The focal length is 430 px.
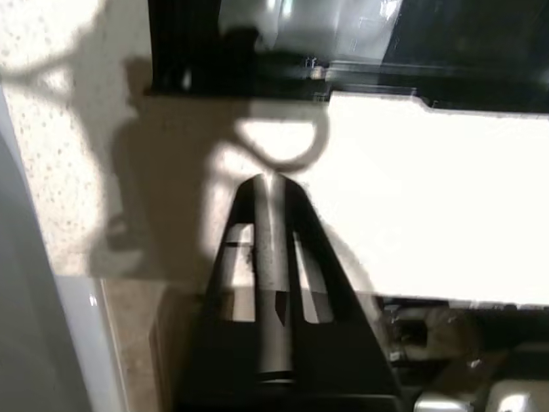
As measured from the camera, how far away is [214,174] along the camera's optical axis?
0.889 ft

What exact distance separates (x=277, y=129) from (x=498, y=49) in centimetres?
11.7

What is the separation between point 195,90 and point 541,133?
0.20 meters

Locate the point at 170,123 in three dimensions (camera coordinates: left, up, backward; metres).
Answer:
(0.063, 0.049, -0.252)

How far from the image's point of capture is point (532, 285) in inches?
12.66

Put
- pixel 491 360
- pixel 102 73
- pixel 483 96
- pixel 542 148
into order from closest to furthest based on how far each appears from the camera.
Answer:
pixel 483 96, pixel 102 73, pixel 542 148, pixel 491 360

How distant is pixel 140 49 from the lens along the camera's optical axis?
229 mm

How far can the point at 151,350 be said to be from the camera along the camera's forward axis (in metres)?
0.81

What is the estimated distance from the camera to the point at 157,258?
30.8 cm

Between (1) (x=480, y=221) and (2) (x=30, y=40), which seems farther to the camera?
(1) (x=480, y=221)

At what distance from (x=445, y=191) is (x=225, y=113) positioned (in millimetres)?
146

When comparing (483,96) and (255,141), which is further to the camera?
(255,141)

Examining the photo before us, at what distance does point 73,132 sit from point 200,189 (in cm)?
8.6

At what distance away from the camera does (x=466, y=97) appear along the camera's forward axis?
202 mm

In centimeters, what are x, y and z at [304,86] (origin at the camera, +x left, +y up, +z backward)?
(-1.3, 5.5, -20.0)

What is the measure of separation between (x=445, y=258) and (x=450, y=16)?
0.542 ft

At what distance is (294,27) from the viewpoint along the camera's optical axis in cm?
20.9

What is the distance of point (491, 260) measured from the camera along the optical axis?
31.0cm

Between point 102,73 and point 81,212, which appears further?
point 81,212

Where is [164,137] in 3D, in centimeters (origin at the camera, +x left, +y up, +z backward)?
(6.8, 4.2, -25.6)

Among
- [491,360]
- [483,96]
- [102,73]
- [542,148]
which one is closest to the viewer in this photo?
[483,96]

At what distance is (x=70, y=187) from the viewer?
274mm

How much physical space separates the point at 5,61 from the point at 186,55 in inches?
4.47
